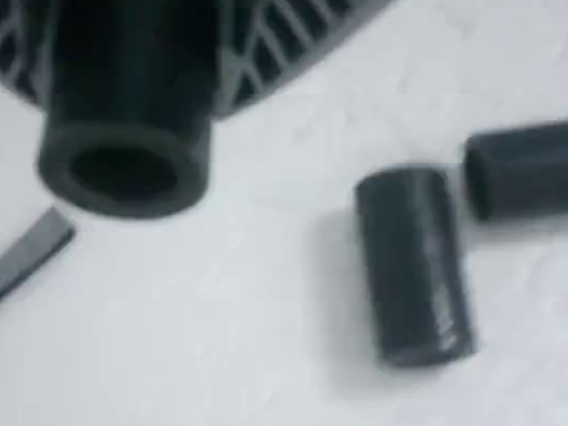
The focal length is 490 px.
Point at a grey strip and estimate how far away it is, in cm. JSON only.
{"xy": [15, 263], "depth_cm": 20.3}
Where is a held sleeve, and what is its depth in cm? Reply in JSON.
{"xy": [134, 101], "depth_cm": 10.4}
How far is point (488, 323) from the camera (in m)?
0.221
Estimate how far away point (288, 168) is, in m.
0.204
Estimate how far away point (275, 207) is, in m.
0.208
